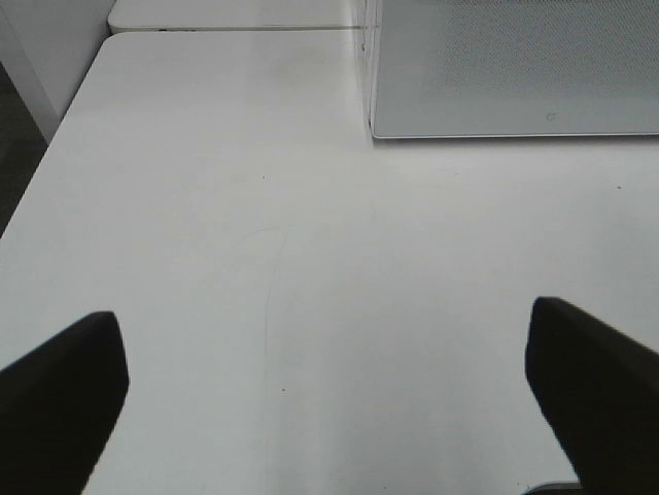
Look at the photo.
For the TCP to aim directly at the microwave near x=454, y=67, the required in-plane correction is 12cm right and 4cm up.
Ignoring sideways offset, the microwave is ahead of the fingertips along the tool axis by 39cm.
